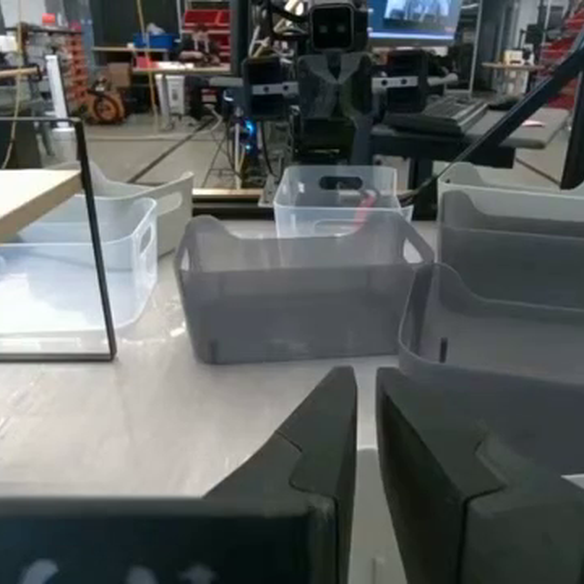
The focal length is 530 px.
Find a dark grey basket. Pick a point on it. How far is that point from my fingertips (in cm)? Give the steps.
Where the fingertips would meet: at (368, 388), depth ≈ 11.0 cm
Dark grey basket: at (291, 299), depth ≈ 43.6 cm
Ahead = object depth − fingertip depth = 43.6 − 11.0 = 32.6 cm
Right of the fingertips ≈ -3.3 cm
Down from the fingertips ≈ -1.7 cm
Total distance = √(ahead² + right² + down²) = √(32.6² + (-3.3)² + (-1.7)²) = 32.8 cm
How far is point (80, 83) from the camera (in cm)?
372.0
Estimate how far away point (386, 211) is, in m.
0.53
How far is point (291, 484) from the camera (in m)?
0.06
